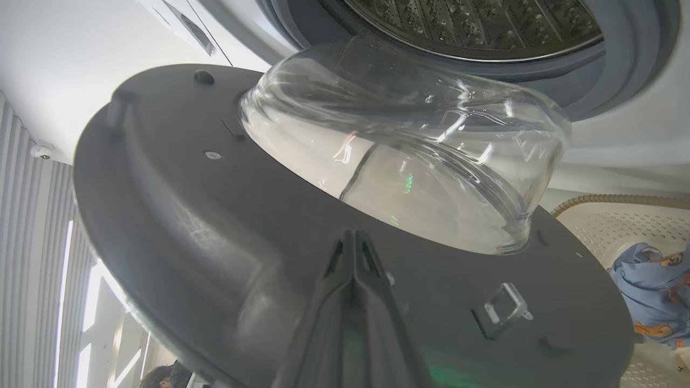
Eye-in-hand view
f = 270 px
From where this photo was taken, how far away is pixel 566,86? It's roughly 25.0cm from the lens.
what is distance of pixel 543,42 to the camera 30.1cm from the camera.
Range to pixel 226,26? Around 31.3cm.
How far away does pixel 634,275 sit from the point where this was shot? About 33.9cm.
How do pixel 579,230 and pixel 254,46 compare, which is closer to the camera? It's pixel 254,46.
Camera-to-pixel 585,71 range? I'd estimate 23.5cm.
